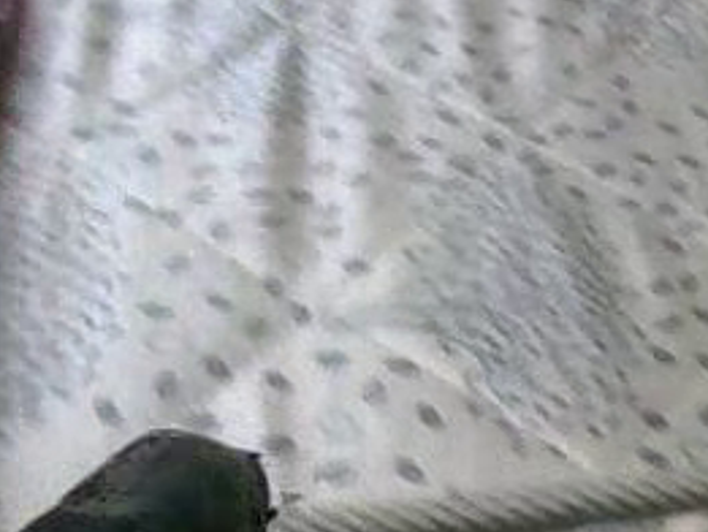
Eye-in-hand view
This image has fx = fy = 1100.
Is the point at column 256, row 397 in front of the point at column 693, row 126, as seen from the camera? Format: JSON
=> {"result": true}
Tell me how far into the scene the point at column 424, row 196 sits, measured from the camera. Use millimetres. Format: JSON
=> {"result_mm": 356}
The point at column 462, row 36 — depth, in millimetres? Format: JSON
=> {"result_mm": 419}
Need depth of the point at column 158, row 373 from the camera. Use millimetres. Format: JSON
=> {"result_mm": 300}
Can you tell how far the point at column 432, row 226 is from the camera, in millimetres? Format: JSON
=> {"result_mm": 346}
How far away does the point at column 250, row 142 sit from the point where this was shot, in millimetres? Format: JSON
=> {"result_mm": 369}
